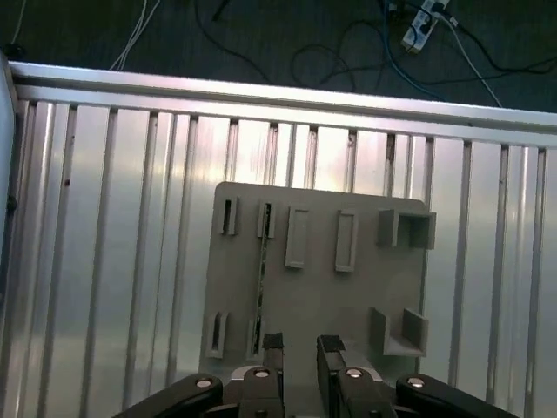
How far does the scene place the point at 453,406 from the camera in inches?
3.70

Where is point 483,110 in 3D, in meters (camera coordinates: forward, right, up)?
(0.350, 0.212, 0.106)

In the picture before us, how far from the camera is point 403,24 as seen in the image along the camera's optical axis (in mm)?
1203

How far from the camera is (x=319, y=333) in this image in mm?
329

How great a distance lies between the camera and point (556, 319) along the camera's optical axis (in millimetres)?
345

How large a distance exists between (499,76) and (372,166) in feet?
3.97

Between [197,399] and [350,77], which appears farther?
[350,77]

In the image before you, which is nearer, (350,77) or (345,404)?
(345,404)

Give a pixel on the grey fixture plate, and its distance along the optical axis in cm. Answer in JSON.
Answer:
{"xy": [365, 297], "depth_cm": 33.2}

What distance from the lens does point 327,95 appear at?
34.6 centimetres

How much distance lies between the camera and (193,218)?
33.7 cm

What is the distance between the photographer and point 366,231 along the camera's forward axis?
33.5cm

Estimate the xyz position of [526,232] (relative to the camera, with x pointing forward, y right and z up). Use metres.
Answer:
(0.347, 0.254, -0.018)

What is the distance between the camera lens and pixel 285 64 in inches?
46.32

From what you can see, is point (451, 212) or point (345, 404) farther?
point (451, 212)

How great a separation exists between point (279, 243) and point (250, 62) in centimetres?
100.7

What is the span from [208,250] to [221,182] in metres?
0.07

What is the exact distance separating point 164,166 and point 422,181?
0.26 m
